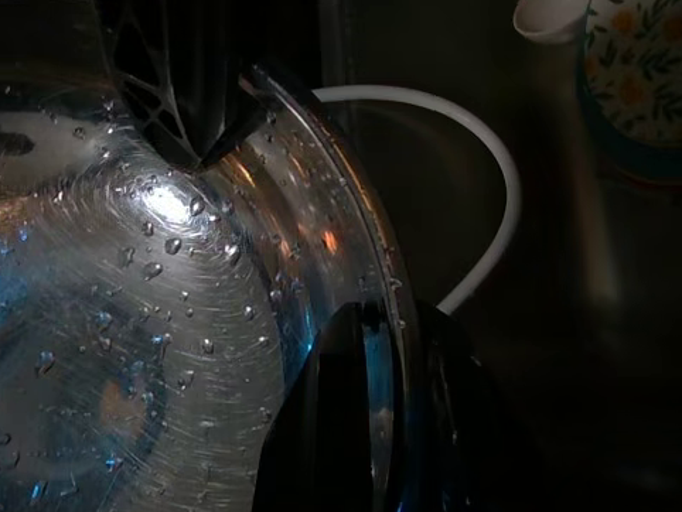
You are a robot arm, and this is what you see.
<question>distance camera pixel (74,382)
Reply in plain English.</question>
<answer>Measured from the camera, pixel (74,382) is 14.3 centimetres away.</answer>
<question>What's the camera's distance to pixel (210,57)? Reply in plain English.</question>
<answer>From the viewpoint of this photo, pixel (210,57) is 9.5 centimetres away.</answer>
<question>Measure the straight-line distance from pixel (74,382) to pixel (203,149). Reply in plain English.</question>
<answer>In the real scene, pixel (74,382) and pixel (203,149) are separated by 7.3 centimetres, point to point.</answer>
<question>Where along the depth axis is pixel (203,149), counting from the camera? Reply in plain English.</question>
<answer>Pixel (203,149) is at a depth of 11.5 centimetres.</answer>
<question>distance from pixel (204,187) to pixel (48,150)? Reply in plain English.</question>
<answer>The vector from pixel (204,187) to pixel (48,150) has a length of 4.2 centimetres.</answer>
<question>Please estimate how far pixel (210,57) lies from pixel (140,266). Reply in plain English.</question>
<answer>A straight line from pixel (210,57) to pixel (140,266) would be 6.7 centimetres long.</answer>
<question>Let me know the depth of pixel (6,371). Reply in plain English.</question>
<answer>Pixel (6,371) lies at roughly 14.6 centimetres from the camera.</answer>
